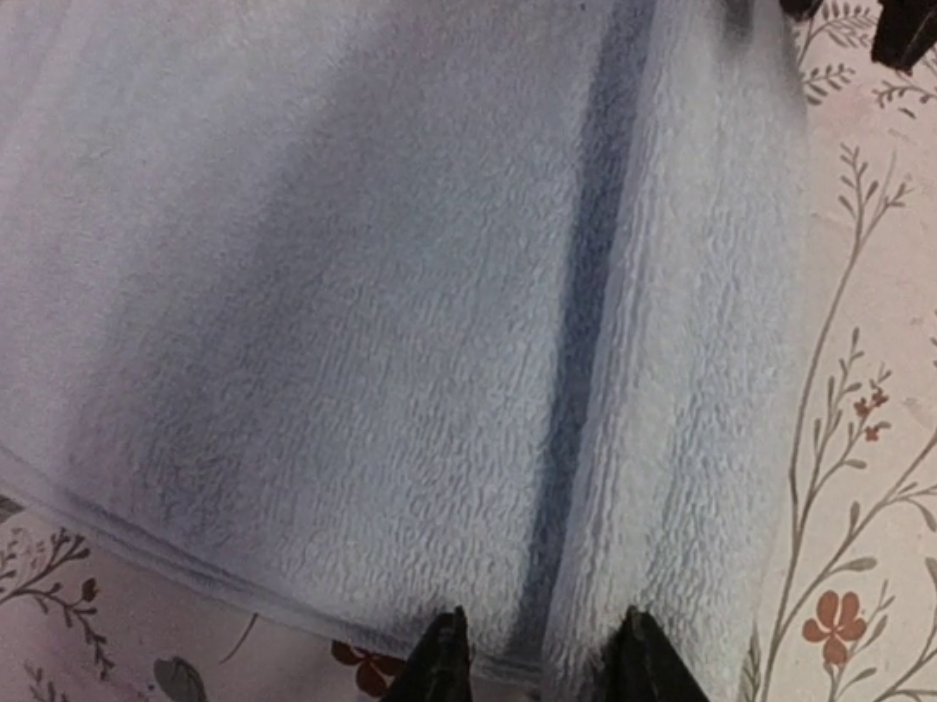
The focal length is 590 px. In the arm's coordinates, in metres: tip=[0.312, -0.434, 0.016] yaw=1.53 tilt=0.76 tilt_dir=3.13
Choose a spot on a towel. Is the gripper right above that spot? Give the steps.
Towel: pixel (399, 237)
Spot straight below the gripper: (543, 637)
Offset right in the picture ~ -0.029 m
Offset up in the picture ~ 0.076 m
Picture right, in the arm's axes = (cos(yaw), sin(yaw)) = (cos(1.53), sin(1.53)) = (0.041, 0.999)
Picture up, in the arm's axes = (-sin(yaw), cos(yaw)) = (-0.999, 0.041)
Move = offset right * picture right + offset up * picture up = -0.029 * (0.041, 0.999) + 0.076 * (-0.999, 0.041) = (-0.077, -0.026) m
New position = tip + move = (0.312, -0.434) + (-0.077, -0.026) = (0.235, -0.460) m
Distance to move = sqrt((-0.077)**2 + (-0.026)**2) = 0.081 m
Lined up (within 0.02 m)? 0.081 >= 0.02, so no
